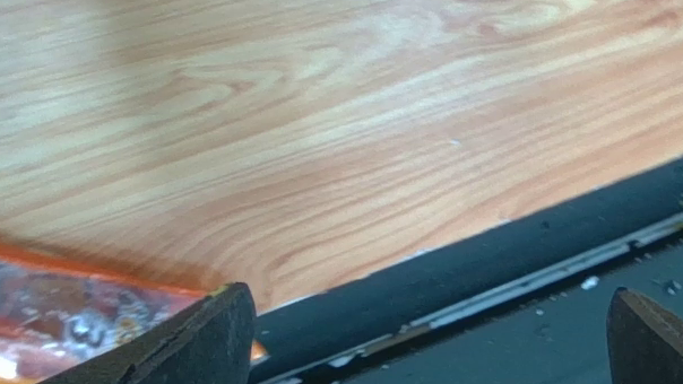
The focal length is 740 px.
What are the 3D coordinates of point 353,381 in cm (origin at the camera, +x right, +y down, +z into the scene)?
(0.5, 7.4, 28.6)

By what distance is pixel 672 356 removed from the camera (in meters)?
0.10

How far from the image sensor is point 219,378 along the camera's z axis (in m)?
0.13

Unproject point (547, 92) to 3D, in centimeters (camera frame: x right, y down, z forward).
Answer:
(7.7, -3.7, 26.5)

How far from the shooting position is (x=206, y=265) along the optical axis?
0.26 metres

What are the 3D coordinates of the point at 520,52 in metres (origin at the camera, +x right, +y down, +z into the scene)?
(0.064, -0.050, 0.258)

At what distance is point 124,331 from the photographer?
0.24 metres

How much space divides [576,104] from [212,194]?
136mm

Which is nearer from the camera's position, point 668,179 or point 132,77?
point 132,77

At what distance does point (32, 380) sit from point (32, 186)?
0.06 metres

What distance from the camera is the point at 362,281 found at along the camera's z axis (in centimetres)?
28.2

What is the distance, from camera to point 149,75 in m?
0.23

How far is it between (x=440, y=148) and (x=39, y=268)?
5.35 inches

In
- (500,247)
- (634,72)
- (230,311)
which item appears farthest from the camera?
(500,247)

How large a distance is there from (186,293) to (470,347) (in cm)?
11.6

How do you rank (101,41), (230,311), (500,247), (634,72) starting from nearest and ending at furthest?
(230,311) < (101,41) < (634,72) < (500,247)

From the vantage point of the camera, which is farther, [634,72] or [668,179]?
[668,179]

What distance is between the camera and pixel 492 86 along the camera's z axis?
0.26 metres

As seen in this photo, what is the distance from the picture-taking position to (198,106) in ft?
0.79

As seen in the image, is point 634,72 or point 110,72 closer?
point 110,72

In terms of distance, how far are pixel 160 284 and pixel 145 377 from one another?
161 millimetres

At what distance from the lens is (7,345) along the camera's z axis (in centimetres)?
22.5

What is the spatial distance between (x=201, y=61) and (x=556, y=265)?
0.17 meters
